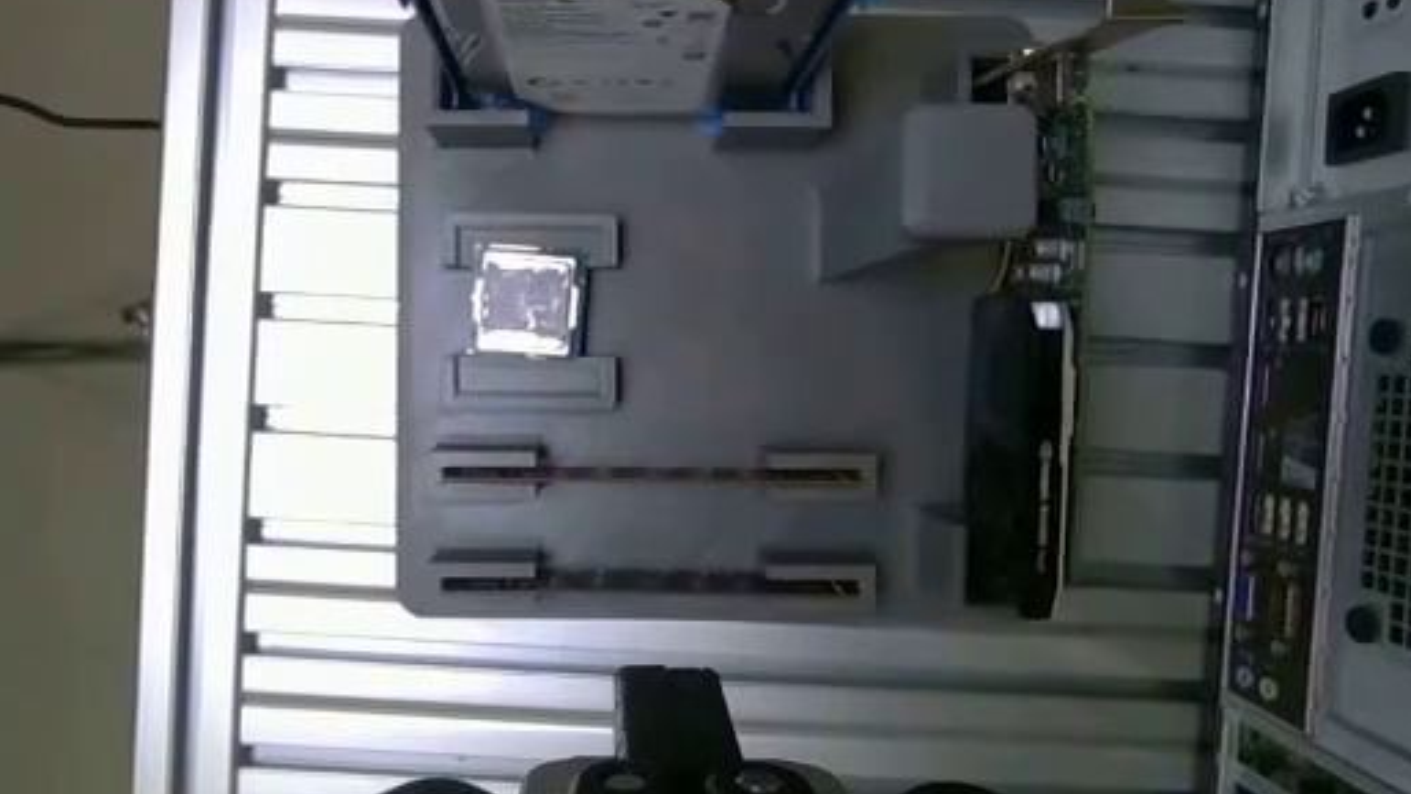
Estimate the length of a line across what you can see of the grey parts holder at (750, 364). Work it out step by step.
Actual span ≈ 16.5 cm
Edges: (709, 616), (713, 132)
Span in pixels = √((713 - 709)² + (616 - 132)²) = 484 px
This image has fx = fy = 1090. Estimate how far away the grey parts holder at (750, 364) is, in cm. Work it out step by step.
Distance from the camera = focal length × actual span / span in pixels = 1090 × 16.5 / 484 = 37.2 cm
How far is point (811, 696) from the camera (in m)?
0.379
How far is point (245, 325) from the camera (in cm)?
37.9
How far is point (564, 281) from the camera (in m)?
0.359
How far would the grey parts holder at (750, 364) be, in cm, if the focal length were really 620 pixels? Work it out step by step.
Distance from the camera = focal length × actual span / span in pixels = 620 × 16.5 / 484 = 21.1 cm
